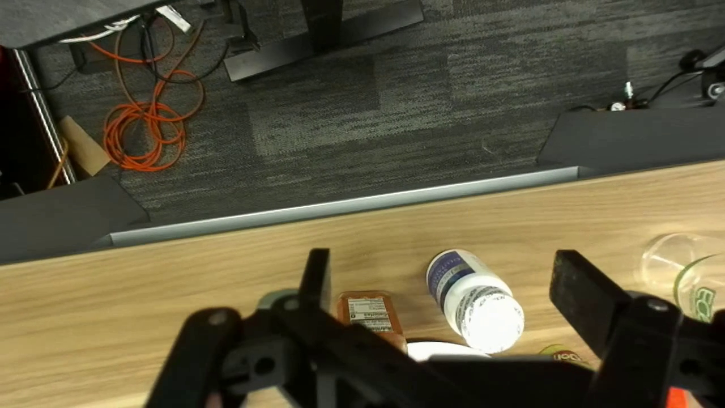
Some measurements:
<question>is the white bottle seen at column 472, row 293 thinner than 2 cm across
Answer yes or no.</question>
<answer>no</answer>
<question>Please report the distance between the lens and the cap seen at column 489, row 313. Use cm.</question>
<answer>25.1 cm</answer>
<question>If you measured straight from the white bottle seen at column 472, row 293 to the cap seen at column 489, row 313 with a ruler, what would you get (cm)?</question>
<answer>1.5 cm</answer>
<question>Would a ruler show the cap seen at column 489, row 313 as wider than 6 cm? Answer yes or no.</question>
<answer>no</answer>
